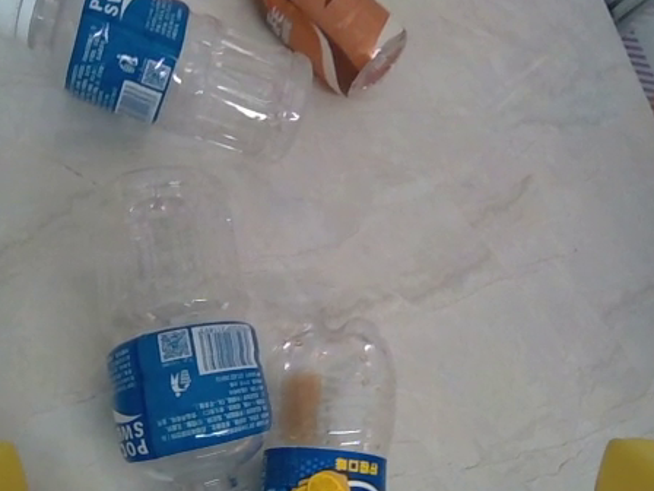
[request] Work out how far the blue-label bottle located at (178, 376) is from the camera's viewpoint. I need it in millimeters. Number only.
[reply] 215
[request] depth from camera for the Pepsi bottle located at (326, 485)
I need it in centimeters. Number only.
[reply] 23.0
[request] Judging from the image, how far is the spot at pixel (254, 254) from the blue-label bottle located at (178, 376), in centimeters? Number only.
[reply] 11.6
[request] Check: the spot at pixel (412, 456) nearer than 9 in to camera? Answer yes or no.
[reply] no
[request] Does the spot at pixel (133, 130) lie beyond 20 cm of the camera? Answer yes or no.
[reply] yes
